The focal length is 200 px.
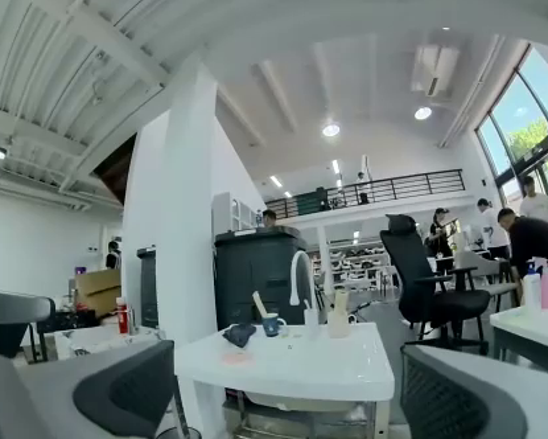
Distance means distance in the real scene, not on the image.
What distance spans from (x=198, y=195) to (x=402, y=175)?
6198 millimetres

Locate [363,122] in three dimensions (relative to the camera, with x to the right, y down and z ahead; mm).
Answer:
(2740, -3112, 5736)

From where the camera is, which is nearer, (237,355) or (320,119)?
(237,355)

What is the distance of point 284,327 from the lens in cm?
80.2

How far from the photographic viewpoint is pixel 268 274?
3.476 feet

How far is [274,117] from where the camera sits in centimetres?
587.9

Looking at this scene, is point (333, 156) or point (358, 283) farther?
point (333, 156)

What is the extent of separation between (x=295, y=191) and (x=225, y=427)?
662.2 cm

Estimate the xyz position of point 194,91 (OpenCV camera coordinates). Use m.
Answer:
(-0.536, -0.875, 1.236)

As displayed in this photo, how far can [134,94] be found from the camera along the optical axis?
1543 millimetres

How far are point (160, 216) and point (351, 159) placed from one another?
19.990ft

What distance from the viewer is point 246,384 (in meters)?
0.40

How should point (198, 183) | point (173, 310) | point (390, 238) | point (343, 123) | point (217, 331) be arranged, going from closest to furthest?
1. point (173, 310)
2. point (217, 331)
3. point (198, 183)
4. point (390, 238)
5. point (343, 123)

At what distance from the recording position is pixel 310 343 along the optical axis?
640mm

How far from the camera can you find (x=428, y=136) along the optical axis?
198.35 inches

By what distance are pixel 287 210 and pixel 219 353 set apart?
6014 mm

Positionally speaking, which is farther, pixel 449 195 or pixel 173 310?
pixel 449 195

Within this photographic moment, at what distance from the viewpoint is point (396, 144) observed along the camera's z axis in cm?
541.0

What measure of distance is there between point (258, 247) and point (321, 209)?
5.30 m

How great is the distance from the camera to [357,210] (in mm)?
5590

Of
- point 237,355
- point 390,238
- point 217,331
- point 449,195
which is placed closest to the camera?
point 237,355

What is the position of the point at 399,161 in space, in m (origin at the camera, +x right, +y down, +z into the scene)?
(3.763, -1.856, 5.435)

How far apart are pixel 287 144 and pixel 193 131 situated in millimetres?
5763
